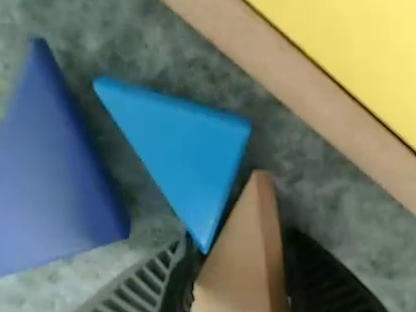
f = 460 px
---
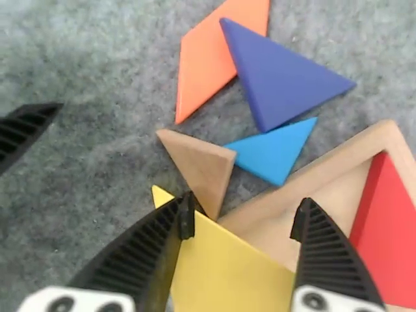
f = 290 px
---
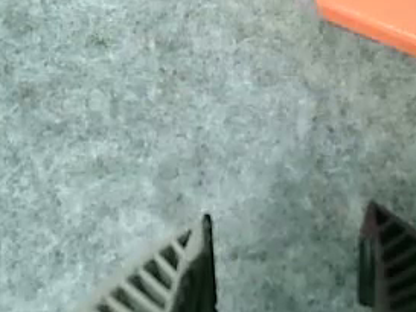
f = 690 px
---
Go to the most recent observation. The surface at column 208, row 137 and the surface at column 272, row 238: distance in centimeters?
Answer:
Approx. 2.5 centimeters.
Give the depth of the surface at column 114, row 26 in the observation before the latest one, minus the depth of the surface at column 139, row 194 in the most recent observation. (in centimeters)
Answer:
-2.2 centimeters.
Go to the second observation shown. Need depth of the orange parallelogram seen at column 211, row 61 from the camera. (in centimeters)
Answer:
Approx. 13.2 centimeters.
